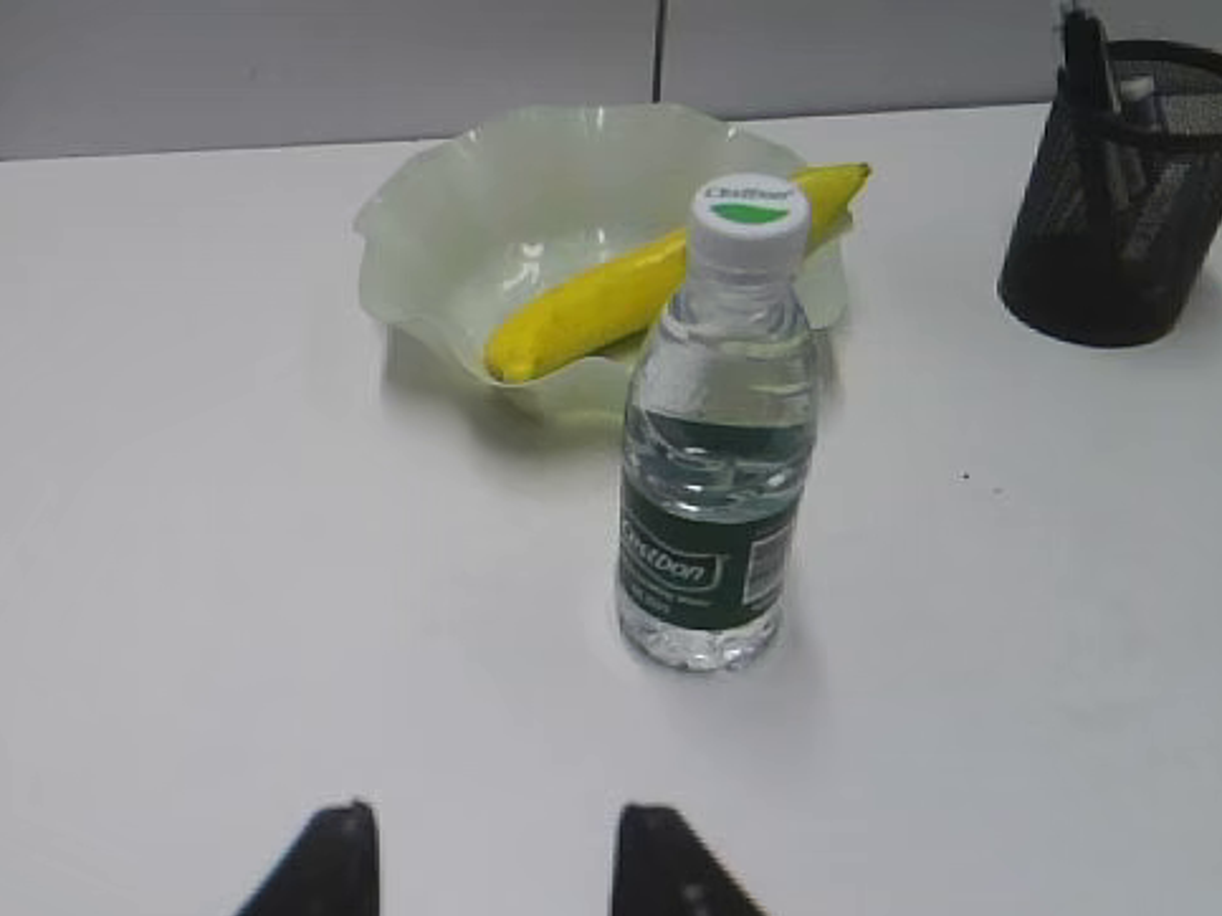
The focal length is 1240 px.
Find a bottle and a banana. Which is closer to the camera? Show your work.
Bottle: at (724, 385), depth: about 35.0 cm
Banana: at (618, 297), depth: about 53.8 cm
Compare the depths: 35.0 < 53.8
Closer to the camera: bottle
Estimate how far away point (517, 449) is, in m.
0.52
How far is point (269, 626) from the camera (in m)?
0.46
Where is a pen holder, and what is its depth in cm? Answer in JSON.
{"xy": [1129, 191], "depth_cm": 50.2}
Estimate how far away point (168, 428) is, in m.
0.55
